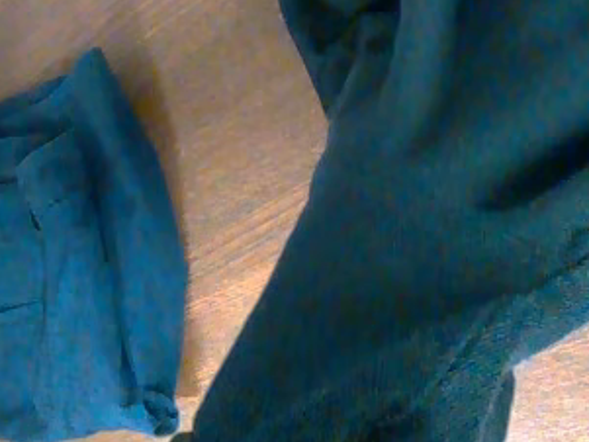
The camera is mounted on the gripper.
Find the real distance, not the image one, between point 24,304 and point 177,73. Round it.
21 cm

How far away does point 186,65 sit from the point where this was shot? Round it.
42 cm

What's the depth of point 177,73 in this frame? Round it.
43 cm

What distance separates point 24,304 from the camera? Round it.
46 cm

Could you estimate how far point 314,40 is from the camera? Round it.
36 cm

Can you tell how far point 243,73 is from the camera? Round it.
41 cm

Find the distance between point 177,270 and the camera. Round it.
43 cm

